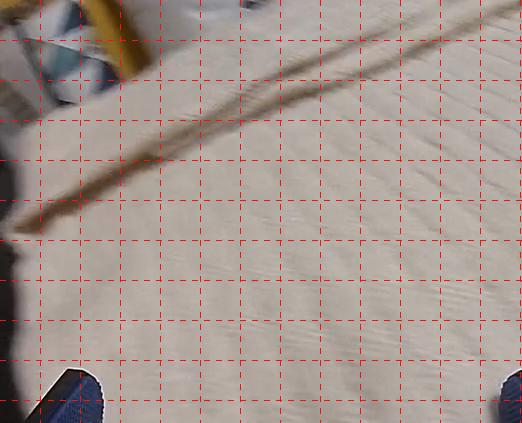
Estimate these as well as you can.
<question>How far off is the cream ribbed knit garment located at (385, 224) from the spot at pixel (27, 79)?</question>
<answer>79.6 cm</answer>
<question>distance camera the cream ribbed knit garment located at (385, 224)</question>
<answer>16.9 cm</answer>
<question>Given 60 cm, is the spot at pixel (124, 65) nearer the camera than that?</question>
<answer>nope</answer>
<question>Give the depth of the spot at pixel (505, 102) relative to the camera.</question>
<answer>20.2 cm</answer>
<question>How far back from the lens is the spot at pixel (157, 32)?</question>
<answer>83.6 cm</answer>
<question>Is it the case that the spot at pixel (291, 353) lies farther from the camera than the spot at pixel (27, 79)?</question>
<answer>nope</answer>
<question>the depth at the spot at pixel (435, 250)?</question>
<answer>15.1 cm</answer>
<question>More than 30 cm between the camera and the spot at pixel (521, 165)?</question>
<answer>nope</answer>
